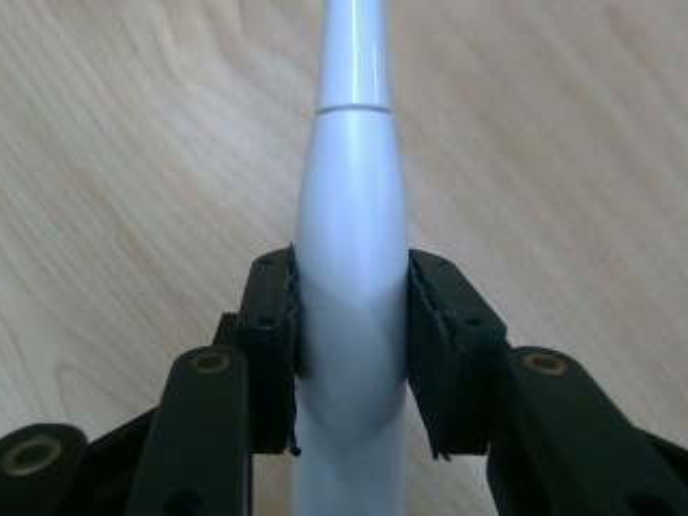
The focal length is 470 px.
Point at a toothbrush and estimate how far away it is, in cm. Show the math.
Pixel: (351, 220)
Opposite edges: (297, 257), (407, 258)
Size in pixels = √((407 − 297)² + (258 − 257)²) = 110 px
Actual size ≈ 2.2 cm
Depth = focal length × actual size / size in pixels = 470 × 2.2 / 110 = 9.4 cm
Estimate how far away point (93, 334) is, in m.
0.154
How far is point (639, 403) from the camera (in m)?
0.152
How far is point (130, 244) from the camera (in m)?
0.157
